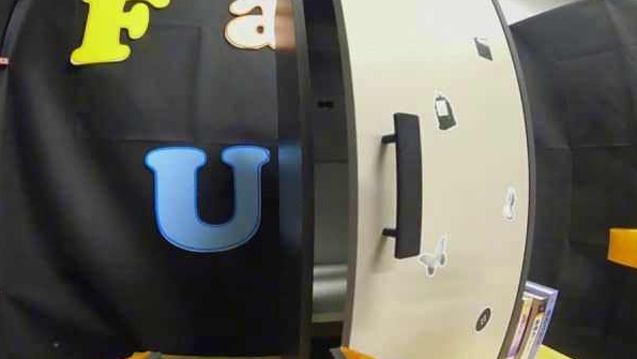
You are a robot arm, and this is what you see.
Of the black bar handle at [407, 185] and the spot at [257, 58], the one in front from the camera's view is the black bar handle at [407, 185].
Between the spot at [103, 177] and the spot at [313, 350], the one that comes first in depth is the spot at [313, 350].
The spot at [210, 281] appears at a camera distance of 33 inches.
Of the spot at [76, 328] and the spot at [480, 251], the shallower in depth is the spot at [480, 251].
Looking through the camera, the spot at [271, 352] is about 35 inches away.
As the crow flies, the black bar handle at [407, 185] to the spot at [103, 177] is 31 inches.
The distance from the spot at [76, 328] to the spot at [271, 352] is 23 inches.
